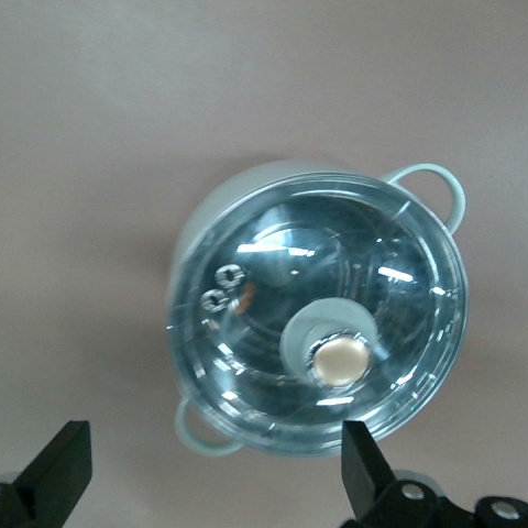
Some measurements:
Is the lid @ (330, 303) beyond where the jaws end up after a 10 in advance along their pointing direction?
No.

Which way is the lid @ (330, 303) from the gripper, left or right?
Confirmed: right.

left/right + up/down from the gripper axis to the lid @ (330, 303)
It's 2.7 in right and 1.1 in up.

